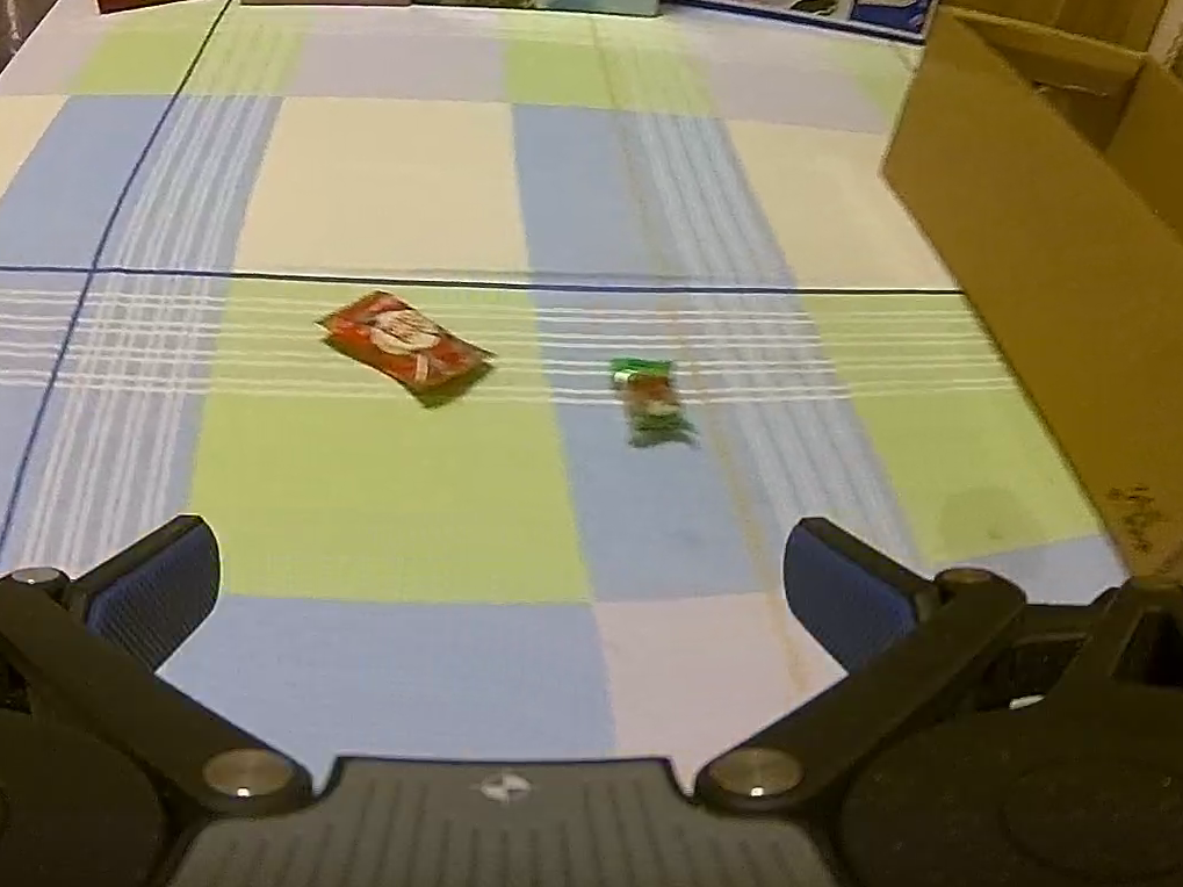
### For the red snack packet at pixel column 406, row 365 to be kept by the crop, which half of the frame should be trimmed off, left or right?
right

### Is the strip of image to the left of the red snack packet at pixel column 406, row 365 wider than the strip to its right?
no

